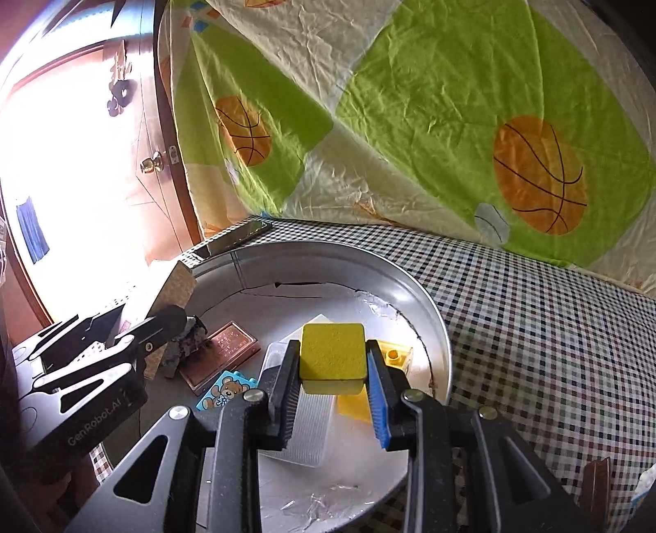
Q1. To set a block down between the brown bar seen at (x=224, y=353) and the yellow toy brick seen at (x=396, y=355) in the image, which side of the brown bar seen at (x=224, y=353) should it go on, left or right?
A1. Right

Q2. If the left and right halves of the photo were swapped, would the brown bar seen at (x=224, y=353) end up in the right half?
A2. Yes

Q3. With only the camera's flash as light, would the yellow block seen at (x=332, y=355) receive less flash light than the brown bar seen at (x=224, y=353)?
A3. No

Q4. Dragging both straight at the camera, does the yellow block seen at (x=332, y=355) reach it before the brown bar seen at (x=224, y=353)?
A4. Yes

